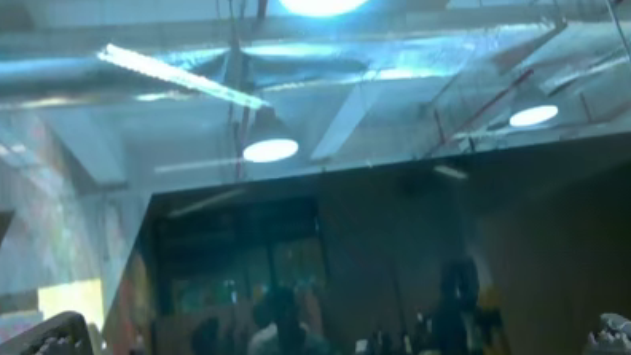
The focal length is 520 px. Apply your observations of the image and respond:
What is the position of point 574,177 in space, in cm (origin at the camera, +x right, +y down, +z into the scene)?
(55.6, 0.0, 108.9)

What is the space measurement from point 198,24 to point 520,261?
103.4 centimetres

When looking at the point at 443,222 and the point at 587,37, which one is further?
the point at 587,37

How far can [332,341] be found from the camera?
2.956 ft

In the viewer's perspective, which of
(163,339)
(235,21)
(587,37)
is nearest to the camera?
(163,339)

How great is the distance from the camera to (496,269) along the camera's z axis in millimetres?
999

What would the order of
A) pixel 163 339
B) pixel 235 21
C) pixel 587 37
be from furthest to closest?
pixel 587 37
pixel 235 21
pixel 163 339

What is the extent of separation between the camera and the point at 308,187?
98.4cm

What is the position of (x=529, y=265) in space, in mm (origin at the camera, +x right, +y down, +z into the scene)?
(425, 173, 1015)

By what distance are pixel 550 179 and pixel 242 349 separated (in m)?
0.71

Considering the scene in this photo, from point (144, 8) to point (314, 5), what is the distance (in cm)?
50.0

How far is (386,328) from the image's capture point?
92.4cm

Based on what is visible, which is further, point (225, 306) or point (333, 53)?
point (333, 53)

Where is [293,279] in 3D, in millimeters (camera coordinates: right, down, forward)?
(-37, 179, 923)

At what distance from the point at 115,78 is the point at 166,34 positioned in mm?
212

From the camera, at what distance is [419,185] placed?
1025 millimetres

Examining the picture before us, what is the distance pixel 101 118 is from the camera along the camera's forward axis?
1.26m

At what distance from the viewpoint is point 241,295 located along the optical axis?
90.0 cm

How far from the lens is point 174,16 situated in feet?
4.64

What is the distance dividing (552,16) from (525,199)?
1049mm

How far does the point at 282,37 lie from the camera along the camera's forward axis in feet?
4.98

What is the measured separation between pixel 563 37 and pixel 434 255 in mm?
1226

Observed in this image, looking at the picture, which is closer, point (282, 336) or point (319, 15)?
point (282, 336)
